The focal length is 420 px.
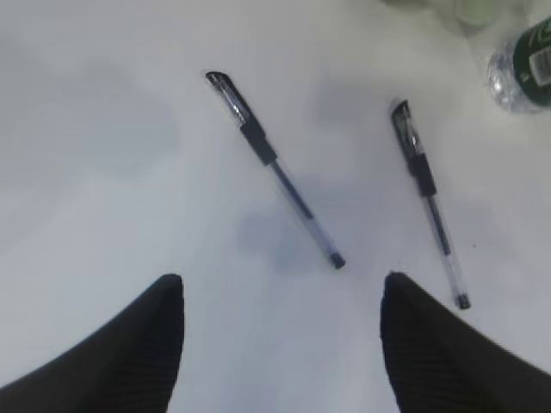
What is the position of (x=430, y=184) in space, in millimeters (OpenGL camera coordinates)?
(111, 6, -304)

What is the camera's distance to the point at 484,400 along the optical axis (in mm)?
65

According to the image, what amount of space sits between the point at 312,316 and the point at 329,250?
44 mm

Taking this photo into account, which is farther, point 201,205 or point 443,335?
point 201,205

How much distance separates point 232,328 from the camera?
0.267 metres

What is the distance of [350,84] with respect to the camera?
300mm

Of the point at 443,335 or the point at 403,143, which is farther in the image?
the point at 403,143

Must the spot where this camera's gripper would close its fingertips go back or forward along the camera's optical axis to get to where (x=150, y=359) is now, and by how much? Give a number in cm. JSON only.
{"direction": "back", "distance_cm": 2.8}

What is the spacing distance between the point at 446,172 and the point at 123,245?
23.0 cm

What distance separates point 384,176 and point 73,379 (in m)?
0.259

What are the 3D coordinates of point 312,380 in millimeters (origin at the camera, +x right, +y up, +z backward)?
(24, -123, -278)

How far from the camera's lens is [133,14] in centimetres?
26.6

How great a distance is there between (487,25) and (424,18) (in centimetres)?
5.5

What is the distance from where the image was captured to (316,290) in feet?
0.927

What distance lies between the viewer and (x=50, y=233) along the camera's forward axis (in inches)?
9.63

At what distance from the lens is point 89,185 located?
252 millimetres

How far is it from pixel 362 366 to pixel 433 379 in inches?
8.60

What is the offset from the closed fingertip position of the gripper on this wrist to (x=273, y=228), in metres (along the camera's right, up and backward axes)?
(-0.004, 0.008, -0.158)

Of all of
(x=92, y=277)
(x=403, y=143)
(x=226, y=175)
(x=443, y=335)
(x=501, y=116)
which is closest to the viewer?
(x=443, y=335)

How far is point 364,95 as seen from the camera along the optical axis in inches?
11.88

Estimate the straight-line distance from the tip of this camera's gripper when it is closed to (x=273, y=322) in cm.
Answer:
16.2

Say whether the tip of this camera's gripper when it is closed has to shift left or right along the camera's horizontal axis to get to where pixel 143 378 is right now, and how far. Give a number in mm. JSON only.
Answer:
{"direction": "left", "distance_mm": 30}

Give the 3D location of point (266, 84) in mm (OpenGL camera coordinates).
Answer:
(-6, 72, -284)

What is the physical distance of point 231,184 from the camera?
0.897 ft

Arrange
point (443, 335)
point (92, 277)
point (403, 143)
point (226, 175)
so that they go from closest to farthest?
1. point (443, 335)
2. point (92, 277)
3. point (226, 175)
4. point (403, 143)

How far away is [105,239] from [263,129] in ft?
0.393

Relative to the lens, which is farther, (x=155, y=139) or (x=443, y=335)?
(x=155, y=139)
